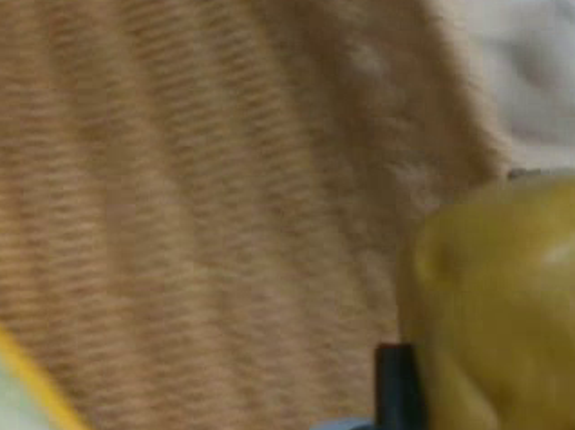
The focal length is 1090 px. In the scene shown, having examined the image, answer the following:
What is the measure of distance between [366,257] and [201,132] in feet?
0.23

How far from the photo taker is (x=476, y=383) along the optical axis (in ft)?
0.49

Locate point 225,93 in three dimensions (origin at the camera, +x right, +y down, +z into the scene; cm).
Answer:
(-2.1, -4.1, 37.1)

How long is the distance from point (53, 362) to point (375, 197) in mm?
115

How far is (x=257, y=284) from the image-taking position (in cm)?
35.9

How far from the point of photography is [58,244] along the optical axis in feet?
1.19

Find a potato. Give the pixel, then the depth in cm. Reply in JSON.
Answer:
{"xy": [566, 358], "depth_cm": 14.8}

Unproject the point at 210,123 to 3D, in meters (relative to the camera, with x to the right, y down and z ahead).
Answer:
(-0.026, -0.031, 0.370)

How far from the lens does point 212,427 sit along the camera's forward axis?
34.8 cm

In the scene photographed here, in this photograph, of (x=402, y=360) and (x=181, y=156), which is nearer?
(x=402, y=360)

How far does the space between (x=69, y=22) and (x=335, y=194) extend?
0.355 ft

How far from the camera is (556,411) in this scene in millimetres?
147

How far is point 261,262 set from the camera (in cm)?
36.0

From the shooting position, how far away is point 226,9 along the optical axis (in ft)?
1.24

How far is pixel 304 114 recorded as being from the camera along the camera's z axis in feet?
1.21
